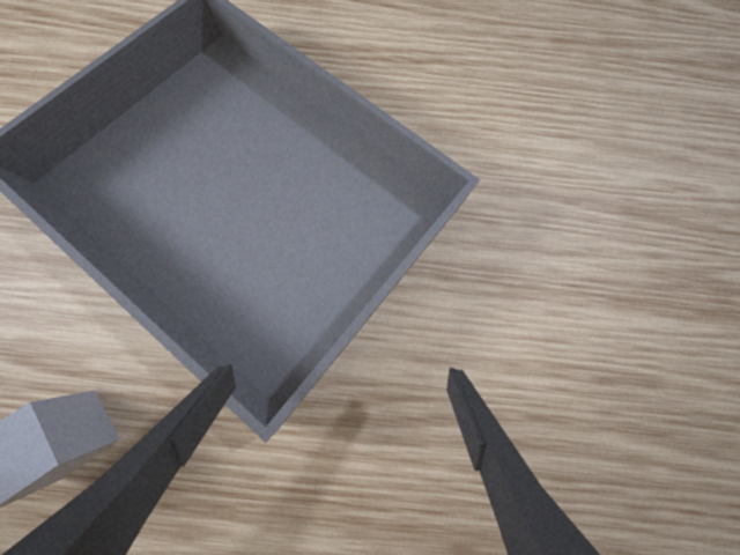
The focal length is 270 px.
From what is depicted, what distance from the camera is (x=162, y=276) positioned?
202mm

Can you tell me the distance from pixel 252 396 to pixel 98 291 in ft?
0.467

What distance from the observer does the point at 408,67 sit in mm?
256

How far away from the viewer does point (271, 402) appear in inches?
7.22

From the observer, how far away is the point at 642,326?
0.209 m

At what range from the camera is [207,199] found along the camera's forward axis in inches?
8.52

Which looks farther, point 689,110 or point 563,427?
point 689,110

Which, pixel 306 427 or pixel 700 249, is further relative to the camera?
pixel 700 249

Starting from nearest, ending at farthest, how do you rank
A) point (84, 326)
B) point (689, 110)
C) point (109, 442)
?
point (109, 442)
point (84, 326)
point (689, 110)

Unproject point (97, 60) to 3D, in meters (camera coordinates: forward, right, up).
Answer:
(0.201, -0.199, 0.159)

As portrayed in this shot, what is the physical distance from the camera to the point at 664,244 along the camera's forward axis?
0.738 feet

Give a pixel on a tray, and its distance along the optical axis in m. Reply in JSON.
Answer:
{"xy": [230, 198], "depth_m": 0.217}

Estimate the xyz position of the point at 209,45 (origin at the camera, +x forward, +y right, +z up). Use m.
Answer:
(0.250, -0.146, 0.211)

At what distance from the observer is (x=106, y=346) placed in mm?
192

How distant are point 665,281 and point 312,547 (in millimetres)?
319

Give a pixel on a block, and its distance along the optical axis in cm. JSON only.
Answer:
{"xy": [50, 442], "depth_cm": 14.6}

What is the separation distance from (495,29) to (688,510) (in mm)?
418

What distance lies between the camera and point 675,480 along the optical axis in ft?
0.611

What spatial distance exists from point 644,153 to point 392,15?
0.267 meters
